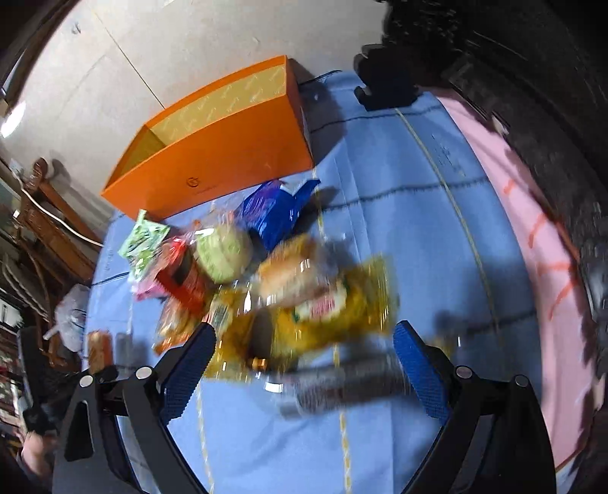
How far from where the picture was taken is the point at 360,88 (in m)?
0.310

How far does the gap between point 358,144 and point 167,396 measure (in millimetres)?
335

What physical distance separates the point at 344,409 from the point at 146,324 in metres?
0.283

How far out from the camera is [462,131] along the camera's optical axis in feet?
0.825

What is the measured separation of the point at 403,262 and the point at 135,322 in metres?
0.371

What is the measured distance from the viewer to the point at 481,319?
166 millimetres

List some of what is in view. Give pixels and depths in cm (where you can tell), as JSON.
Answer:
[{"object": "held cracker pack", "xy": [100, 346]}, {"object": "yellow packet", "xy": [334, 304], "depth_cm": 17.1}, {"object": "pink cloth", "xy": [532, 228]}, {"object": "long dark packet", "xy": [350, 388], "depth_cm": 14.8}]

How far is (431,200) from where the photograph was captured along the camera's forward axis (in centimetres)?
22.9

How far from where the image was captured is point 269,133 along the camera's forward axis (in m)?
0.238

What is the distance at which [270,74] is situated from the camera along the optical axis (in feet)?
1.069

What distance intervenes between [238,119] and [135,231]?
26.1 cm

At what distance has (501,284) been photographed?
0.559ft

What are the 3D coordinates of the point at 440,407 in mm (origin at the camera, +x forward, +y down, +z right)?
(59, 51, 47)

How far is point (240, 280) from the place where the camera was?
0.780ft

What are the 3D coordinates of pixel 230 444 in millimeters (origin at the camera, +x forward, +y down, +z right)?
(178, 194, -78)

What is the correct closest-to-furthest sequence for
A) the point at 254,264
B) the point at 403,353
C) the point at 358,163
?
the point at 403,353 < the point at 254,264 < the point at 358,163

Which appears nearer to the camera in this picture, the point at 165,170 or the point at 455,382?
the point at 455,382
